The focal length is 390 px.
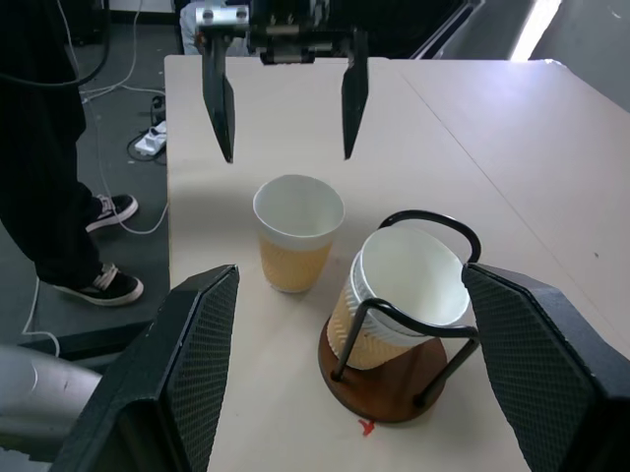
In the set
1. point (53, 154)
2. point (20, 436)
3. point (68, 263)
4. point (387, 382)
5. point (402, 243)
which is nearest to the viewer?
point (402, 243)

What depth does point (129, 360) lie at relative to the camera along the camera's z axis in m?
0.063

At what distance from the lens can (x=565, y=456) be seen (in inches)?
2.51

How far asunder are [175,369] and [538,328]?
0.211ft

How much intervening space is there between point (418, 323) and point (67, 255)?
1.099 meters

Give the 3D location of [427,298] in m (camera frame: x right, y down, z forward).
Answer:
(0.077, 0.041, 0.254)

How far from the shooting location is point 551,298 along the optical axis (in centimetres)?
7.5

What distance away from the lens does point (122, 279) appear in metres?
1.164

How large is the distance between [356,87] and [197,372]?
0.703 feet

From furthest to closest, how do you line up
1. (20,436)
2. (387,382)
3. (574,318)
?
(20,436)
(387,382)
(574,318)

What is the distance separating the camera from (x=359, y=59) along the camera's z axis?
0.790ft

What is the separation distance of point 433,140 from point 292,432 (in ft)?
1.416

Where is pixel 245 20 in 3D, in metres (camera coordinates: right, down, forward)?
(-0.038, -0.128, 0.226)

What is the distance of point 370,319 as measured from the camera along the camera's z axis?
0.232m

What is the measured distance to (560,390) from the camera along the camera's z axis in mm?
65

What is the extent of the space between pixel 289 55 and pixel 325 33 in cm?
2.7

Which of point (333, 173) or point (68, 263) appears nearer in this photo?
point (333, 173)

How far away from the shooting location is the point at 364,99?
24.2cm

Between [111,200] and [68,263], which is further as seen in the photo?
[111,200]

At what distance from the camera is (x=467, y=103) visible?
25.00 inches

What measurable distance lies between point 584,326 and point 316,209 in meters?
0.270

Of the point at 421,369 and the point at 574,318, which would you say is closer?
the point at 574,318

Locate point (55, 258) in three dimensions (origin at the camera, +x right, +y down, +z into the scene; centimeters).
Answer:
(-68.1, 5.8, 102.8)
